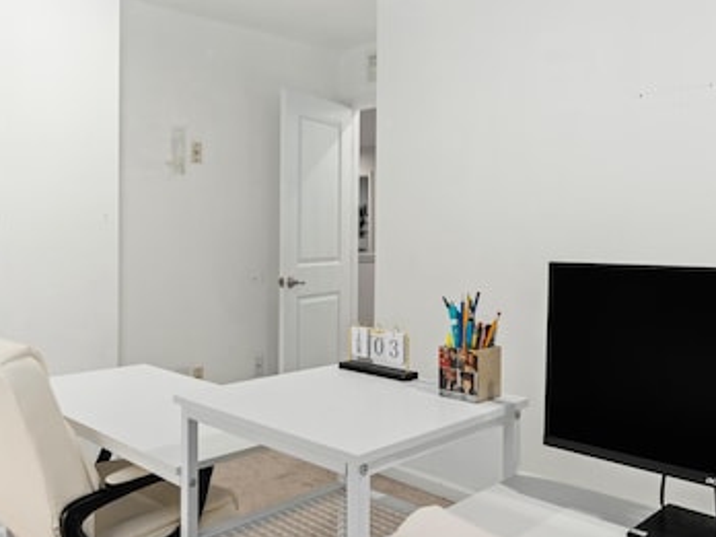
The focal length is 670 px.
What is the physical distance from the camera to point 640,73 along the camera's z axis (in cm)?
264

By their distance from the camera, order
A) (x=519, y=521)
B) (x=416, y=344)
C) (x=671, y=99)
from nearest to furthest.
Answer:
(x=519, y=521) → (x=671, y=99) → (x=416, y=344)

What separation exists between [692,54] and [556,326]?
165cm

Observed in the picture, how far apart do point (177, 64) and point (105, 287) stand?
5.14ft

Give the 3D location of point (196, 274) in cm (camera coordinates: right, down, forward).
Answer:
(-99, 4, 400)

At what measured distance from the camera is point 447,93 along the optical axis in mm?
3233

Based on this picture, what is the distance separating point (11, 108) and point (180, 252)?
4.79 ft

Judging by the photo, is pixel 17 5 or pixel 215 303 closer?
pixel 17 5

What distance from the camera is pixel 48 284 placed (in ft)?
9.02

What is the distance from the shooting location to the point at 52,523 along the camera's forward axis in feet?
4.92

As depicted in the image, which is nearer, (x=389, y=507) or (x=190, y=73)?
(x=389, y=507)

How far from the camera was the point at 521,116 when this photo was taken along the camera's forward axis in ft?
9.77

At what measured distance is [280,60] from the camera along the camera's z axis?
4.43 meters

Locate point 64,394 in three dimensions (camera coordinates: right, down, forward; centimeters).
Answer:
(-89, 38, 196)

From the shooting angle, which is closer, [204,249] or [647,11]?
[647,11]

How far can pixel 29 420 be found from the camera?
1437mm

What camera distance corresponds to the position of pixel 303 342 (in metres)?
4.40

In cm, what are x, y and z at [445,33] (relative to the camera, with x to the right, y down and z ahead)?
(40, -111, 324)

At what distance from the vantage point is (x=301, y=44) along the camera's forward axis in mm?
4552

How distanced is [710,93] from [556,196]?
2.14 feet

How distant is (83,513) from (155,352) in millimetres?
2366

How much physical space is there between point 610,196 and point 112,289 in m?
2.15

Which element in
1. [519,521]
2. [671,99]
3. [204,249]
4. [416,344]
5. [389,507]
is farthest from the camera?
[204,249]
